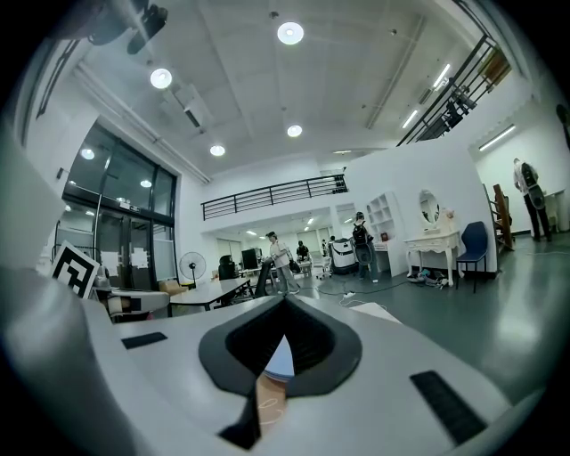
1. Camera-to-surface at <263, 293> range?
Roughly 147 centimetres.
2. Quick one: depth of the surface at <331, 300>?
Roughly 216 centimetres from the viewpoint.
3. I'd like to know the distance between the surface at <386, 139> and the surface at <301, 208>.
588 centimetres or so.
